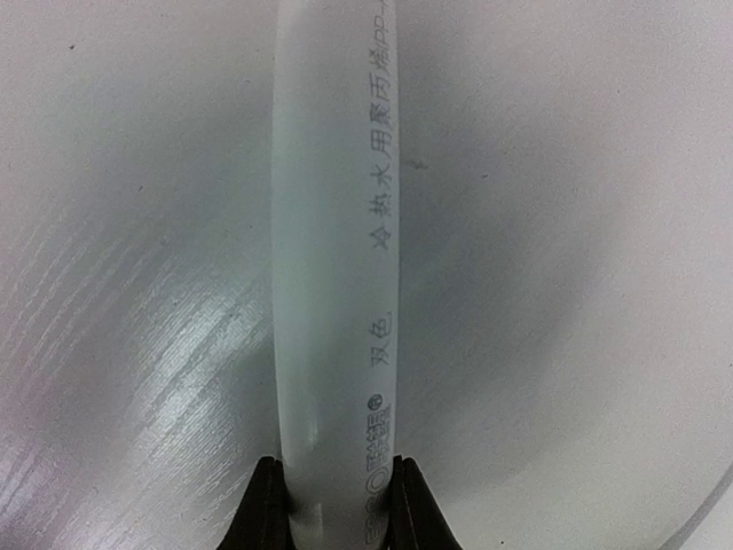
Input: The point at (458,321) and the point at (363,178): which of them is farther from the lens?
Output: the point at (458,321)
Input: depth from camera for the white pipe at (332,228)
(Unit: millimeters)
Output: 71 millimeters
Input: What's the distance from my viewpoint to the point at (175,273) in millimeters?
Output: 88 millimeters
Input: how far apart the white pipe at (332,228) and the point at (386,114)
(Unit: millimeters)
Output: 25 millimeters
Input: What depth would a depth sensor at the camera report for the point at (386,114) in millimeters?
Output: 73 millimeters
